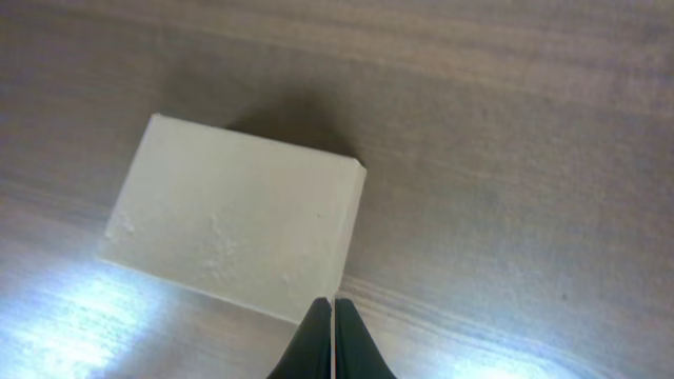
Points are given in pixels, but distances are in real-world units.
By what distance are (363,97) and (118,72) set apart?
0.319 metres

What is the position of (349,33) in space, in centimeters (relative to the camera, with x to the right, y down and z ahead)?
(1.7, -17.6, 38.6)

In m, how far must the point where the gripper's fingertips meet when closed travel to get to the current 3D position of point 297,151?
0.207

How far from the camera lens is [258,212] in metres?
0.293

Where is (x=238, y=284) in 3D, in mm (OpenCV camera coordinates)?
(-77, 78, 276)

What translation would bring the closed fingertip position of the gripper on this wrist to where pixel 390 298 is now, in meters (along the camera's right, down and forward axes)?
(0.062, 0.086, 0.281)

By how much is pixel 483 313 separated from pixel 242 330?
0.273 metres

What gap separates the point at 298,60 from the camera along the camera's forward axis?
39.5 cm

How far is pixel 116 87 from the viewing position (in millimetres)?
436

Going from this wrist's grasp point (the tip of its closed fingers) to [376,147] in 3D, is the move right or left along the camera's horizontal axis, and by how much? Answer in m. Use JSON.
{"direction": "right", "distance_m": 0.047}

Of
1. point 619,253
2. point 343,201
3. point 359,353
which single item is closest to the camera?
point 359,353

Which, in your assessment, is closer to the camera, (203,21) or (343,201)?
(343,201)

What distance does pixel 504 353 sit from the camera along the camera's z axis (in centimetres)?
35.5

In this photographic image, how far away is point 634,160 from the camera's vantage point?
1.104 ft

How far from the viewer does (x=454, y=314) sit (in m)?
0.364

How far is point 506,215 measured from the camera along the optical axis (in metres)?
0.356

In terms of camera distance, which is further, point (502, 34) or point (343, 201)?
point (502, 34)

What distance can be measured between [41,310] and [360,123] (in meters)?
0.487

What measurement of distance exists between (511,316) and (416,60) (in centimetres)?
29.0

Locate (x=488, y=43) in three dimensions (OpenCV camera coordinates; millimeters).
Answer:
(164, -154, 361)

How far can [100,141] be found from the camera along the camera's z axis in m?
0.439

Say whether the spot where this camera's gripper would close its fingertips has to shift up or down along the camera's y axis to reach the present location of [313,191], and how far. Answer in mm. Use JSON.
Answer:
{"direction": "up", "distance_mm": 33}

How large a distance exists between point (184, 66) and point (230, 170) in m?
0.204

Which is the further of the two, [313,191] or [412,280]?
[412,280]

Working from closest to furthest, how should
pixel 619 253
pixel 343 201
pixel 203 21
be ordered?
pixel 343 201 < pixel 619 253 < pixel 203 21

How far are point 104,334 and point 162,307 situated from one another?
92mm

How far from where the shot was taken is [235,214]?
0.296m
